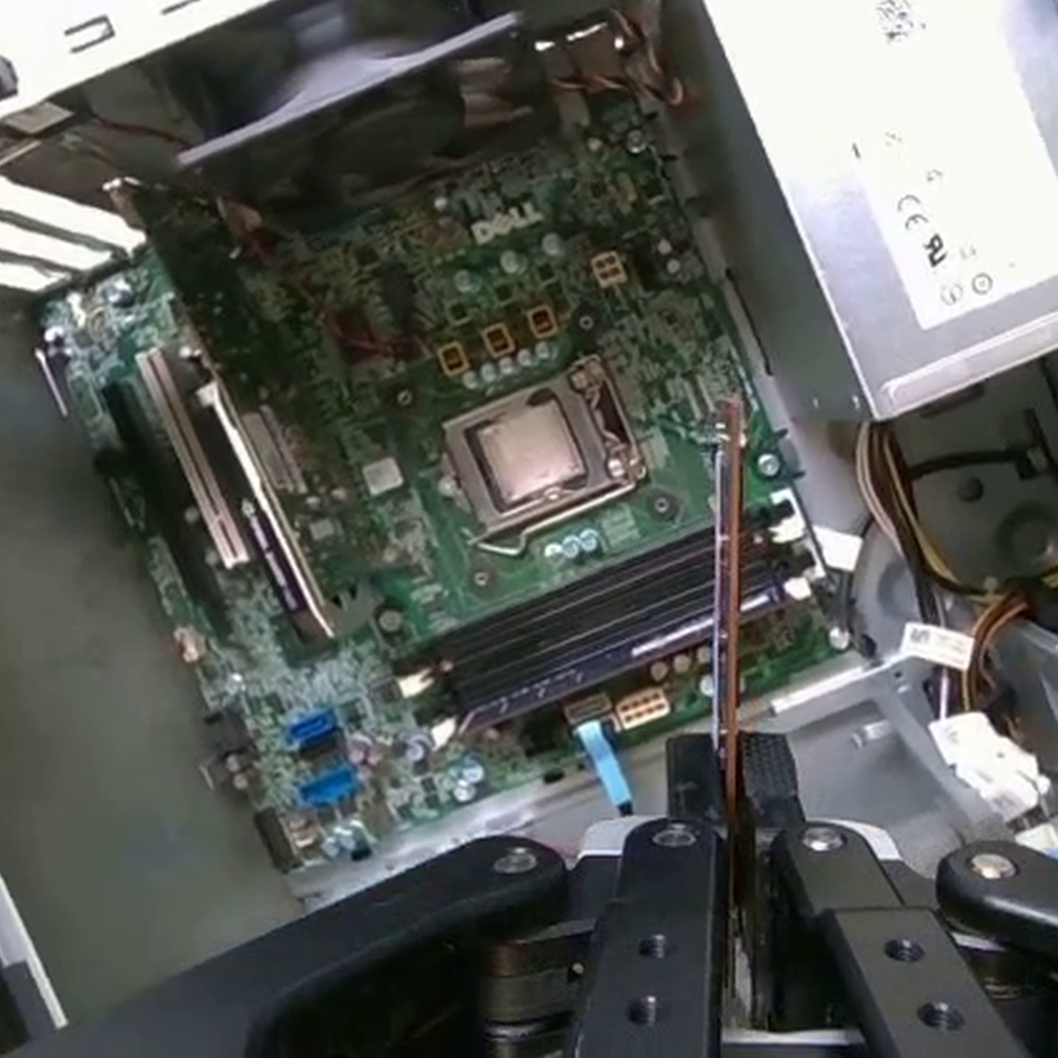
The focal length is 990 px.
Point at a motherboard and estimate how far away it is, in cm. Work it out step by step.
Position in the image: (403, 438)
Opposite edges: (149, 563), (737, 331)
Size in the image = sqrt((737 - 149)**2 + (563 - 331)**2) = 632 px
True size ~ 24.6 cm
Distance from the camera = focal length * true size / size in the image = 990 * 24.6 / 632 = 38.5 cm
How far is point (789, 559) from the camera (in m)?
0.366
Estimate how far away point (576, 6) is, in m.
0.297
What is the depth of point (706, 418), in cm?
37.8
